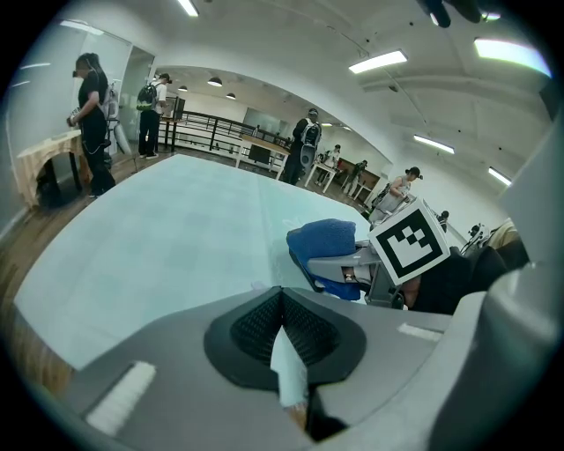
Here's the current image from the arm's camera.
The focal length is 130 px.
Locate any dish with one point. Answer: I can't spot any dish.
At which pixel can you see any cloth, and how far away, in meters? Answer: x=323, y=243, 0.2 m
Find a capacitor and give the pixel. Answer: This image doesn't seem to have a capacitor in it.
